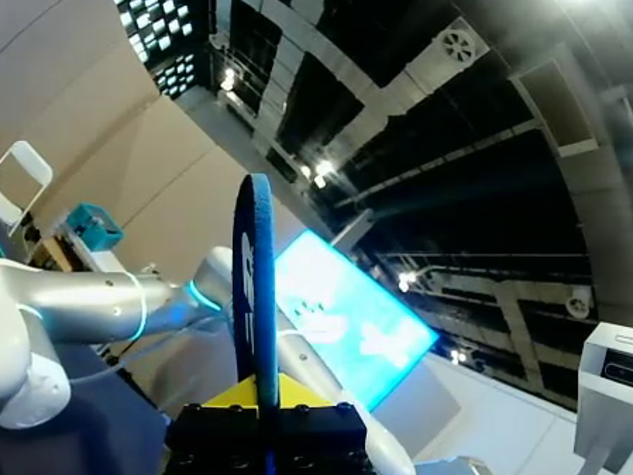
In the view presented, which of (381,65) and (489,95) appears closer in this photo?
(489,95)

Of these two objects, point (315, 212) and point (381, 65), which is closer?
point (381, 65)

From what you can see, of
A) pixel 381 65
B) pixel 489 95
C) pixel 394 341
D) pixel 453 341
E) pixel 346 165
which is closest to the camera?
pixel 394 341

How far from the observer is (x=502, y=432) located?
5.213 ft

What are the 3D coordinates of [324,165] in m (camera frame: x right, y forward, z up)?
(0.227, 7.006, 1.715)

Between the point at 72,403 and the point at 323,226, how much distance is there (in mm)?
7716

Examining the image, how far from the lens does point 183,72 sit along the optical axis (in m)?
6.34

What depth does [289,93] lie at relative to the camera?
592.7 centimetres

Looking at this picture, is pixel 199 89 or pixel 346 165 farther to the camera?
pixel 199 89

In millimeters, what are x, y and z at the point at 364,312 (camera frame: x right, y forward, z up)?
(261, 1541, -391)

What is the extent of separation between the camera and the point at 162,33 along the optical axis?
4.83m

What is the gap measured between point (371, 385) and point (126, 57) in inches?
115.38

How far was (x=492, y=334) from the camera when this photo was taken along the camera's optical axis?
606.3 centimetres

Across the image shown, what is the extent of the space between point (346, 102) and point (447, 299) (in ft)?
16.55

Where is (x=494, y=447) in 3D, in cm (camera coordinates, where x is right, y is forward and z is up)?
(140.1, 150.3, -147.5)

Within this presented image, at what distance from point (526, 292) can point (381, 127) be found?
4151 millimetres

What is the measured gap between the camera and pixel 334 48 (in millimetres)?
4315

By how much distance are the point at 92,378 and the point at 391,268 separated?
24.650 feet

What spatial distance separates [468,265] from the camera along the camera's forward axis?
5610 mm

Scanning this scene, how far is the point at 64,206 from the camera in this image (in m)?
1.88

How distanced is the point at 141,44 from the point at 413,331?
7.05m

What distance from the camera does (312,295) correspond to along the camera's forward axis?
167.3 centimetres

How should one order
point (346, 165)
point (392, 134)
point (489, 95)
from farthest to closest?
1. point (346, 165)
2. point (392, 134)
3. point (489, 95)
